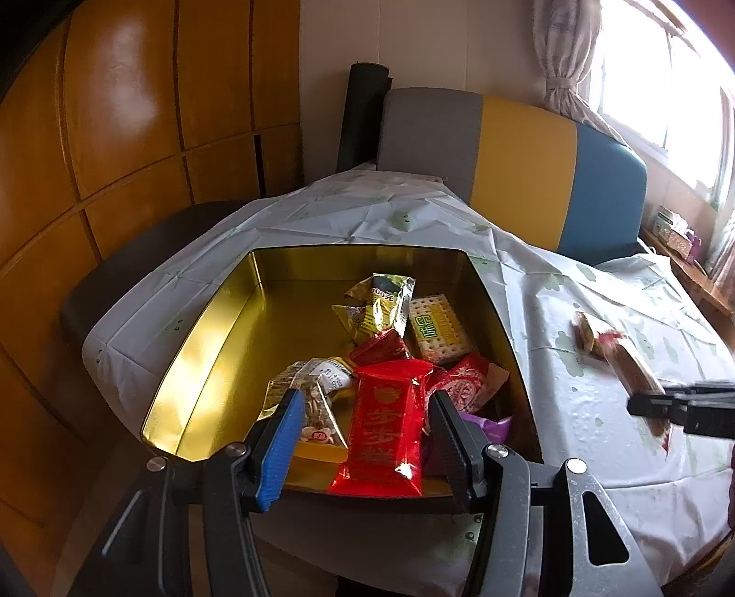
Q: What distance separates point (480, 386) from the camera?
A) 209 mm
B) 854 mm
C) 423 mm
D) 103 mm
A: A
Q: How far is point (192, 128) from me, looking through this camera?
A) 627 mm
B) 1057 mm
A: A
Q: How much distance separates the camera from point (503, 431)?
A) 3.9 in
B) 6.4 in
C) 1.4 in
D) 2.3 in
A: B
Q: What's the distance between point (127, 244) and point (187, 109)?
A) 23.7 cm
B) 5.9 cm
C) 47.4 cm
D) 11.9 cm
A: C
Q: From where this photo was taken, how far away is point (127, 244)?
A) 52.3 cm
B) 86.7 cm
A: A
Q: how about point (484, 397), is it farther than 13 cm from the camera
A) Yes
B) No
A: A
